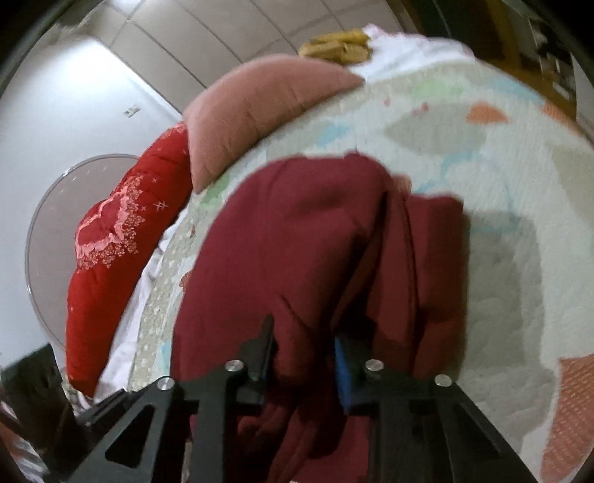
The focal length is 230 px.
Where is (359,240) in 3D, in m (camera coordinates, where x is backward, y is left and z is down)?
(-0.117, -0.032, -0.012)

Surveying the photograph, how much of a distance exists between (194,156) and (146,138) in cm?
167.9

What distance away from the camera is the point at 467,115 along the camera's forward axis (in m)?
0.161

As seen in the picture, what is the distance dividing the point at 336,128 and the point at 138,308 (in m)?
0.535

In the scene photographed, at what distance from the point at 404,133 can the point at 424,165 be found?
0.212 ft

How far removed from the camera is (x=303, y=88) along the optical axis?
348mm

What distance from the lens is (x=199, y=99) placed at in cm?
44.4

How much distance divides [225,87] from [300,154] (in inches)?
10.94

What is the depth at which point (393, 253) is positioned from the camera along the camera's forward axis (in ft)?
0.381

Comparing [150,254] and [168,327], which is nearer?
[168,327]

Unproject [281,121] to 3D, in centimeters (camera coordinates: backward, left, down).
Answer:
(-39.0, 3.2, -28.1)

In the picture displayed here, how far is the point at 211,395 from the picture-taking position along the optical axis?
6.2 centimetres

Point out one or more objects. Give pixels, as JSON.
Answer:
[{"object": "yellow cloth", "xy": [338, 45]}, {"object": "garment", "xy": [297, 242]}]

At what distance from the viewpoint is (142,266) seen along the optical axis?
18.47 inches

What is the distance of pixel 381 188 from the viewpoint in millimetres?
137

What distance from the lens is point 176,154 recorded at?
20.64 inches

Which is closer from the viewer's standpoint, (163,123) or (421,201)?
(421,201)

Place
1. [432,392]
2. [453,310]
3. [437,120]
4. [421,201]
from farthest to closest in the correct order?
[437,120]
[421,201]
[453,310]
[432,392]
